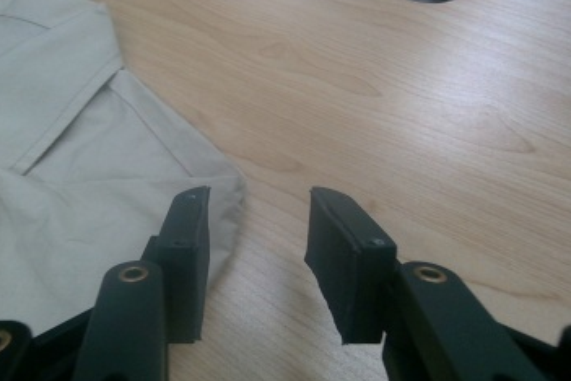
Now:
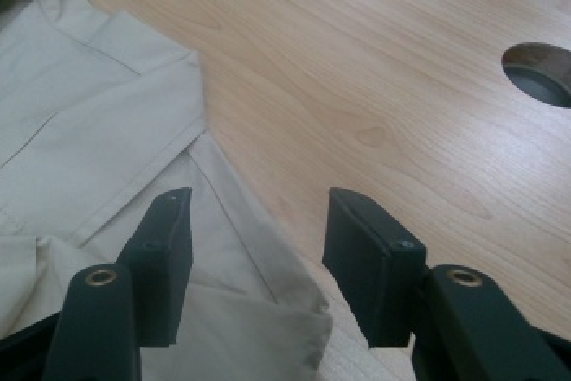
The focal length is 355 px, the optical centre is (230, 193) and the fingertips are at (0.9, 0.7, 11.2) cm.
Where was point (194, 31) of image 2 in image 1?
out of view
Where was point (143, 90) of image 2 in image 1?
[56, 39]
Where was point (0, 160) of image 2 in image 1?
out of view
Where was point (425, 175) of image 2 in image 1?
[322, 72]
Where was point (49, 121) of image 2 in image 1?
out of view
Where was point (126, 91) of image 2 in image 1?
[40, 43]
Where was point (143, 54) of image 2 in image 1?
[54, 13]
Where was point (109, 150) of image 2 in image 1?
[34, 93]
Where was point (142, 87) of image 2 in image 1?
[54, 37]
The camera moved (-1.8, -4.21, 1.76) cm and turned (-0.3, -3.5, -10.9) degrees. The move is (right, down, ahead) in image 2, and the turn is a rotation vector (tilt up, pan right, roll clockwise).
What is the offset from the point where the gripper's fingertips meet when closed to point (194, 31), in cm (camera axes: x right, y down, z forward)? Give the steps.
Match in image 1: out of view, so can't triangulate
Depth ≈ 20.0 cm
Right of the camera = (x − centre x) × depth / focal length = (194 − 230) × 20.0 / 355 = -2.0 cm
Down from the camera = (y − centre y) × depth / focal length = (31 − 193) × 20.0 / 355 = -9.1 cm
From the fingertips = (right, down, depth) − fingertips = (-2.0, -9.1, 20.0) − (0.9, 0.7, 11.2) = (-2.9, -9.8, 8.8) cm
Between the fingers? no
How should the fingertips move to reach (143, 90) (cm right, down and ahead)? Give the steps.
Match in image 1: (56, 39)
Lens distortion: small
With the camera's turn undone = (56, 39) rotated by (0.3, 3.5, 10.9) degrees = (113, 13)
Disparity in y = 13 − 90 = -77 px
Pixels from centre = 13 − 193 = -180 px
Depth = (focal length × move down − pixels from centre × move ahead) / disparity = (355 × (-4.21) − (-180) × 1.76) / (-77) = (-1494.55 − (-316.8)) / (-77) = -1177.75 / (-77) = 15.3 cm
Right of the camera = (x − centre x) × depth / focal length = (143 − 230) × 15.3 / 355 = -3.7 cm
Down from the camera = (y − centre y) × depth / focal length = (90 − 193) × 15.3 / 355 = -4.4 cm
From the fingertips = (right, down, depth) − fingertips = (-3.7, -4.4, 15.3) − (0.9, 0.7, 11.2) = (-4.6, -5.1, 4.1) cm
Between the fingers? no
